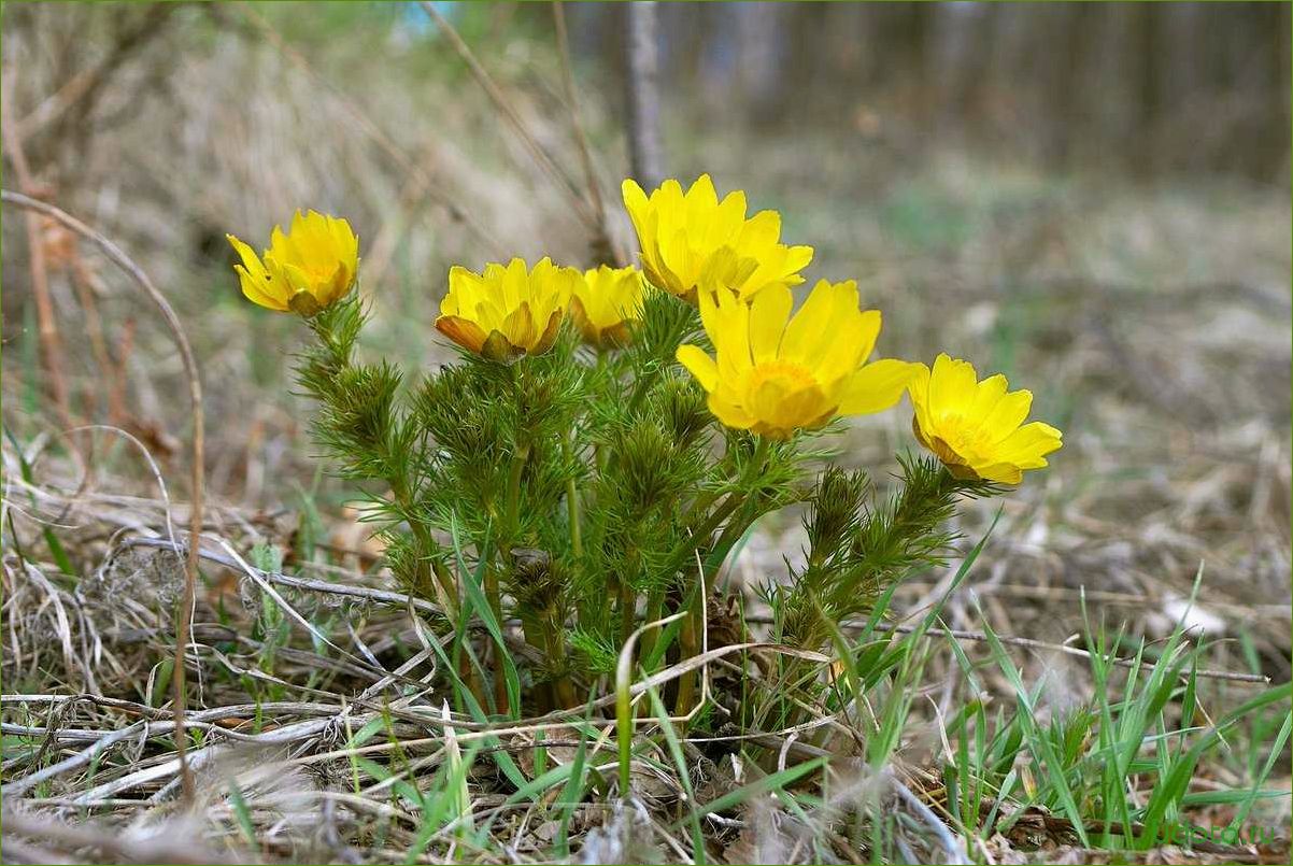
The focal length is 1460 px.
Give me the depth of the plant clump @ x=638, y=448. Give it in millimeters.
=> 366 millimeters
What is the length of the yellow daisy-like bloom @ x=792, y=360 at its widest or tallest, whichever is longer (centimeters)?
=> 5.6 centimeters
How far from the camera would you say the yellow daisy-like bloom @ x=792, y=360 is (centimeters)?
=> 36.3 centimeters
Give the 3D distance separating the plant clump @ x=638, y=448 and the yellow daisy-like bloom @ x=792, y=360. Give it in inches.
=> 1.7 inches
